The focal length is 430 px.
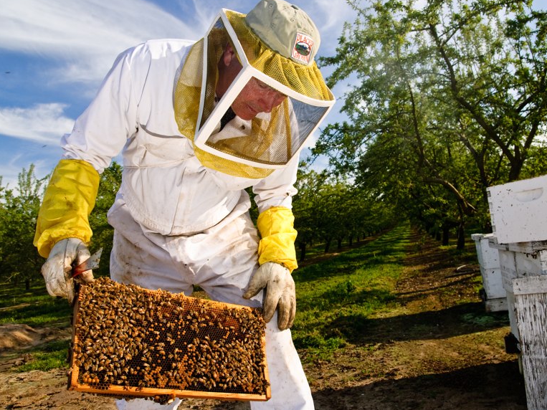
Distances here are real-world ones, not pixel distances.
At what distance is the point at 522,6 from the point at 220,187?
27.8 ft

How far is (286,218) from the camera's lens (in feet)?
8.45

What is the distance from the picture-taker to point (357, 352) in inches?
216

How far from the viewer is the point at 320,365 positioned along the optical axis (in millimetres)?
5129

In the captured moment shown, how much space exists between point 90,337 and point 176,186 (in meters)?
0.86

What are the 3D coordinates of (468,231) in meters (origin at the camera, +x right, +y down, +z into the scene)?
(11.57, 1.59, 25.07)

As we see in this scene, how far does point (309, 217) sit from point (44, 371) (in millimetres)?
14189

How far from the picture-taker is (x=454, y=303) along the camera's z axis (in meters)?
7.60

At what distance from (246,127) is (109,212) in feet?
3.17

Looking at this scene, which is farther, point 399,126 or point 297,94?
point 399,126

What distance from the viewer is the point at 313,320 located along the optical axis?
284 inches

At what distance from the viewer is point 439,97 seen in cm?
912

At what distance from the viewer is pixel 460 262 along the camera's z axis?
12.8 m

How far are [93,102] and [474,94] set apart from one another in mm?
8142

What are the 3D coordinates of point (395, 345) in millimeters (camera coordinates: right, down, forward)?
(1623, 1864, 5651)

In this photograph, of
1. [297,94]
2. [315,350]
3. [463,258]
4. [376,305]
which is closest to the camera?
[297,94]

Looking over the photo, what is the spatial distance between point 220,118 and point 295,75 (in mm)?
416

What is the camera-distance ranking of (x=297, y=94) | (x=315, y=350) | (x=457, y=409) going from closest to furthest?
(x=297, y=94) < (x=457, y=409) < (x=315, y=350)

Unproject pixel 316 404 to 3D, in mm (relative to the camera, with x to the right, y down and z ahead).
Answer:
(416, 1926, 4117)

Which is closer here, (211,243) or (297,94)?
(297,94)

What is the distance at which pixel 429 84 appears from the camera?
29.1 feet

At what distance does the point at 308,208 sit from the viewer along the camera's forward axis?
19.0 metres

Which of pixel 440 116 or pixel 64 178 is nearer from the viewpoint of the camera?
pixel 64 178
